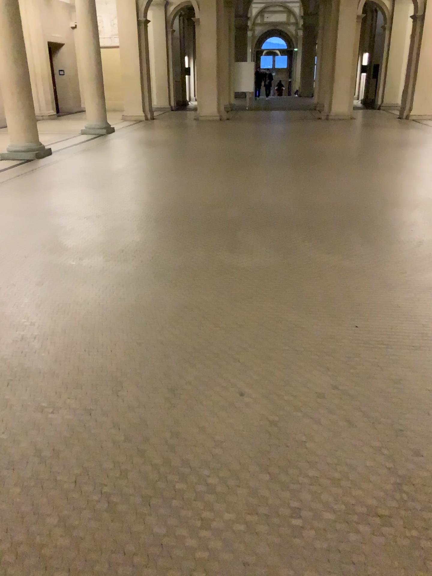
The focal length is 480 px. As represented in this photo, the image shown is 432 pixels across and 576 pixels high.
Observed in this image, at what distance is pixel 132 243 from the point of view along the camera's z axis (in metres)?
4.46

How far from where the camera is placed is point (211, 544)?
5.24 ft

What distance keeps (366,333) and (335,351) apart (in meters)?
0.31

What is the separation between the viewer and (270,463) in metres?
1.93

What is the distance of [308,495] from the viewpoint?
1780 mm

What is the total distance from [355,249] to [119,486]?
3.08 m

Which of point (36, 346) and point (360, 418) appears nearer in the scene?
point (360, 418)

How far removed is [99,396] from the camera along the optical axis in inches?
92.7

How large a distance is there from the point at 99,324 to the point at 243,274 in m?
1.23

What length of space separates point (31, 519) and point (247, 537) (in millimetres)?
769

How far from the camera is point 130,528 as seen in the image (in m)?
1.66

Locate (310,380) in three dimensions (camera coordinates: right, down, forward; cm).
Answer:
(49, 51, 246)

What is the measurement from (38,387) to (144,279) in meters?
1.43

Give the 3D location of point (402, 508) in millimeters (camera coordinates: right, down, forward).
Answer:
(679, 821, 1727)

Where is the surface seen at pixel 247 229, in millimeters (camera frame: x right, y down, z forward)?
(323, -520, 4754)

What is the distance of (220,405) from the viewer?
228 cm

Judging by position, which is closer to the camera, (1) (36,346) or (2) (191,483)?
(2) (191,483)

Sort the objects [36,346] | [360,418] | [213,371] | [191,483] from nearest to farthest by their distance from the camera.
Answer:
[191,483] < [360,418] < [213,371] < [36,346]

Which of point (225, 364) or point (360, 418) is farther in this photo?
point (225, 364)

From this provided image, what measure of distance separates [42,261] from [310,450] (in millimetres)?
2969

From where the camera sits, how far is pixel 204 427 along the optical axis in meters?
2.13

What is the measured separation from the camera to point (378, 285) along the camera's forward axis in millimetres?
3521

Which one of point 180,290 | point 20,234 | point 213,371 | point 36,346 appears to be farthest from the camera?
point 20,234
